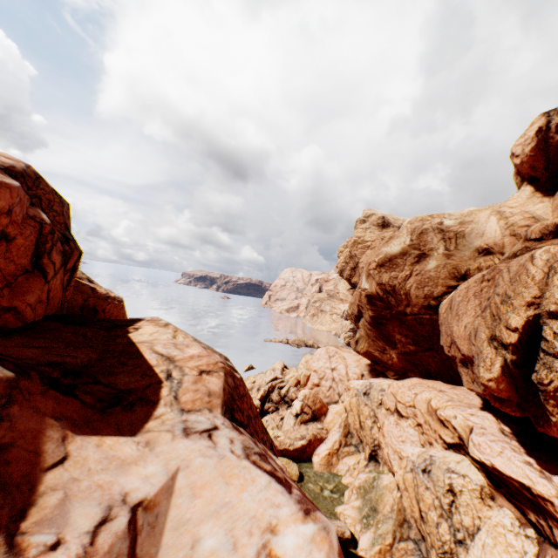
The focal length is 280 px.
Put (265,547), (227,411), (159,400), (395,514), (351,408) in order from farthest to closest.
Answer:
(351,408) > (395,514) > (227,411) > (159,400) > (265,547)

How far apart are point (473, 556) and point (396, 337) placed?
48.5 ft

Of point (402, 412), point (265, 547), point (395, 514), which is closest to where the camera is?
point (265, 547)

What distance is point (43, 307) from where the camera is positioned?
12836 mm

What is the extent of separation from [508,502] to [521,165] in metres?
19.7

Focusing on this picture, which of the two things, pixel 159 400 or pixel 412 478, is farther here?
pixel 412 478

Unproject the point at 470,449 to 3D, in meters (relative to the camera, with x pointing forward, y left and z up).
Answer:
(15.52, -10.64, -9.48)

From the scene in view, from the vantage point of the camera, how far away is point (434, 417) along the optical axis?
19.7 metres

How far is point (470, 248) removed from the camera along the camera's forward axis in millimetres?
20406

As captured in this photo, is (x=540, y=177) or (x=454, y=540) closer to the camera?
(x=454, y=540)

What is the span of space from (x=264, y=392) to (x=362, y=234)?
49.1 metres

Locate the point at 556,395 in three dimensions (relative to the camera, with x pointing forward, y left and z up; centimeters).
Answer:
(1130, -1124, -471)

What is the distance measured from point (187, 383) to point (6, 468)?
5702 mm

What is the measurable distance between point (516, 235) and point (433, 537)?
62.4ft

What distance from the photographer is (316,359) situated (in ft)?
131

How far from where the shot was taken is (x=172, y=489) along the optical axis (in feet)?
23.8

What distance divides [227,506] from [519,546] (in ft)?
54.5

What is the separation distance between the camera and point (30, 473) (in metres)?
6.02

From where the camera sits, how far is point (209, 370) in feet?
40.3

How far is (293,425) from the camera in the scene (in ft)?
106

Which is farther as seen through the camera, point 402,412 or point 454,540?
point 402,412

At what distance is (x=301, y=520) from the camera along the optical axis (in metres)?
7.50

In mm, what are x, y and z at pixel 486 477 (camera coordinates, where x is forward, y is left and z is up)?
(16094, -11945, -11442)
